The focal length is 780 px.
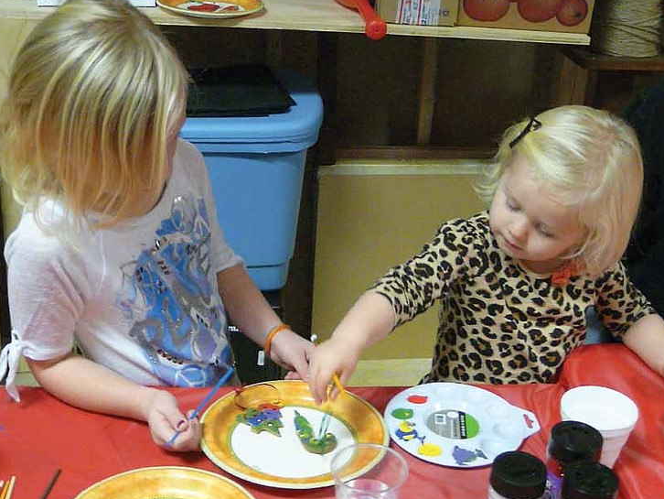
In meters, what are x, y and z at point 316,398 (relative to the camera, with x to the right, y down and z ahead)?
(-0.02, 0.20, 1.02)

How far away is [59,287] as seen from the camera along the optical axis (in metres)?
1.04

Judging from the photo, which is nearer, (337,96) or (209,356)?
(209,356)

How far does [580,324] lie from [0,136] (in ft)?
3.13

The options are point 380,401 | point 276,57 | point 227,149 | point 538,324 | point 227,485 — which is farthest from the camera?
point 276,57

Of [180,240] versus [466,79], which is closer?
[180,240]

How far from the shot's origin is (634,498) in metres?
0.92

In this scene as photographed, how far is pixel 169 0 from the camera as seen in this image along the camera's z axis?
1827mm

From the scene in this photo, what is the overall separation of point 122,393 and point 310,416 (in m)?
0.26

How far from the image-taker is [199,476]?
3.03 feet

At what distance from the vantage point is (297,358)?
125cm

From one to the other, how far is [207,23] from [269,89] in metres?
0.22

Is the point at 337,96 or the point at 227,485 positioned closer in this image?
the point at 227,485

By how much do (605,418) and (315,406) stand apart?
383 mm

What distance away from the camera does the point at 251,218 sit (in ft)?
6.21

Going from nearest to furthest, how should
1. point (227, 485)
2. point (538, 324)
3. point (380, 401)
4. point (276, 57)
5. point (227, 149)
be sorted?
1. point (227, 485)
2. point (380, 401)
3. point (538, 324)
4. point (227, 149)
5. point (276, 57)

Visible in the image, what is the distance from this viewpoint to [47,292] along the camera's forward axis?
3.38ft

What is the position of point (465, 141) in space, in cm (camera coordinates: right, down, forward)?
(41, -33, 241)

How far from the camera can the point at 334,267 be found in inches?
93.3

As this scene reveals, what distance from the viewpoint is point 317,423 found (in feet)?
3.46

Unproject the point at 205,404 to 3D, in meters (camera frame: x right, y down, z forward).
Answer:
(-0.17, 0.21, 1.05)

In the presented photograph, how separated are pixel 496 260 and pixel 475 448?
0.38 metres

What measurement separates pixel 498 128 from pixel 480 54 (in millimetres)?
244
